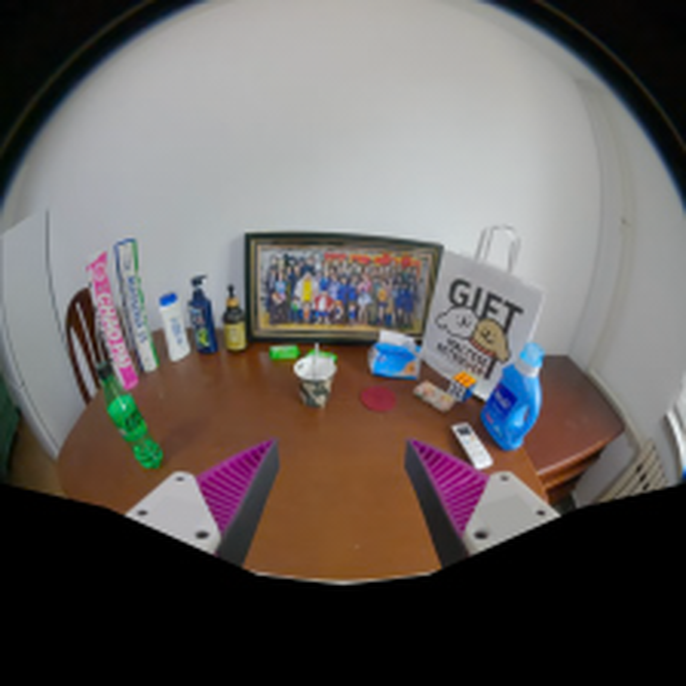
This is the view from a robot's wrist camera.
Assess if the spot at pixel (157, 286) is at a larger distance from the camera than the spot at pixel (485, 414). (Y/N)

Y.

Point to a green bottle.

(136, 421)

